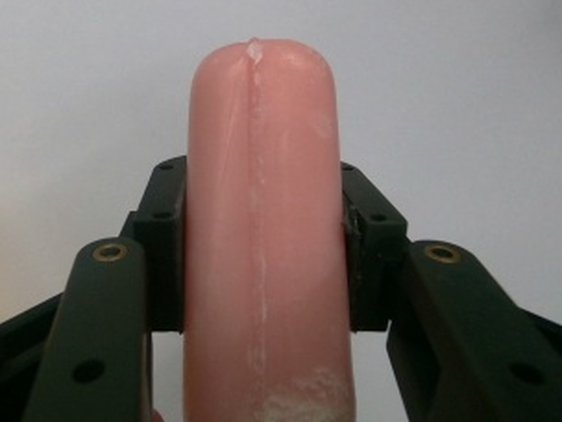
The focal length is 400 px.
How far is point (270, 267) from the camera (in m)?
0.076
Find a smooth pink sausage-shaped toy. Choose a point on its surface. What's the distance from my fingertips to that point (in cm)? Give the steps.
Where the fingertips would meet: at (245, 182), depth ≈ 10.8 cm
Smooth pink sausage-shaped toy: at (267, 324), depth ≈ 7.3 cm
Forward = object depth - fingertip depth = 7.3 - 10.8 = -3.5 cm
Right of the fingertips ≈ 0.2 cm
Down from the fingertips ≈ 2.7 cm
Straight-line distance = √(forward² + right² + down²) = √((-3.5)² + 0.2² + 2.7²) = 4.4 cm
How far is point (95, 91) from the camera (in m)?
0.240
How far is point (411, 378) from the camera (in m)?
0.073
